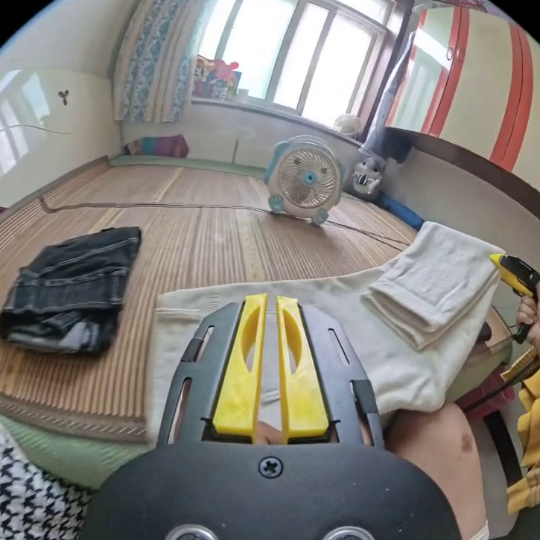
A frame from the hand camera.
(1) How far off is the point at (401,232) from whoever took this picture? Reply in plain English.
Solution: 1.29 m from the camera.
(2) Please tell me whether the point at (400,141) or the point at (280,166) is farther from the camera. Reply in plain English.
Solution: Farther: the point at (400,141)
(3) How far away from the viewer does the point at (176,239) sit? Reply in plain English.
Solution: The camera is 0.55 m from the point at (176,239).
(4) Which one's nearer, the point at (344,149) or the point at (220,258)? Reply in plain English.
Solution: I'd say the point at (220,258).
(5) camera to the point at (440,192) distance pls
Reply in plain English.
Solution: 1.44 m, roughly.
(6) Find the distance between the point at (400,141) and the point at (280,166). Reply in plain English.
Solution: About 1.58 m, straight-line.
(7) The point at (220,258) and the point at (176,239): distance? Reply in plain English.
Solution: Just about 0.15 m.
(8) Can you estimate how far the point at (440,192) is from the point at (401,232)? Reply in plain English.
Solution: About 0.75 m.
